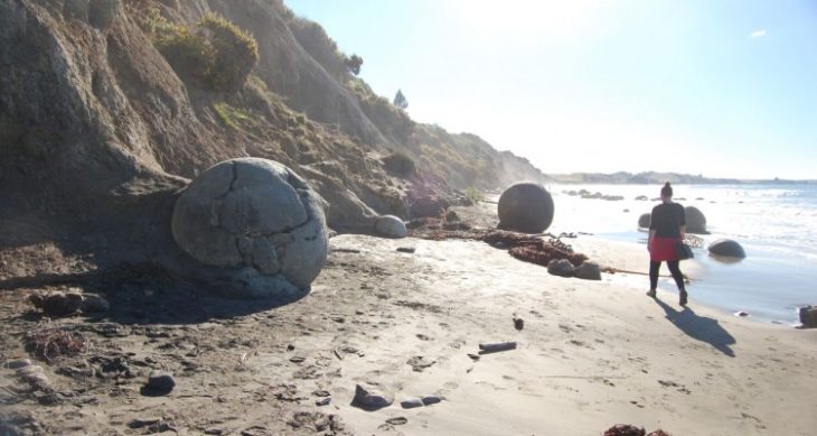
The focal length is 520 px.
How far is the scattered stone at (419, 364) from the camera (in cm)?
405.7
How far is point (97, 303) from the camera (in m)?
4.414
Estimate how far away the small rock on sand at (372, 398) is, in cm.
326.4
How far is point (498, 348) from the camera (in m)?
4.578
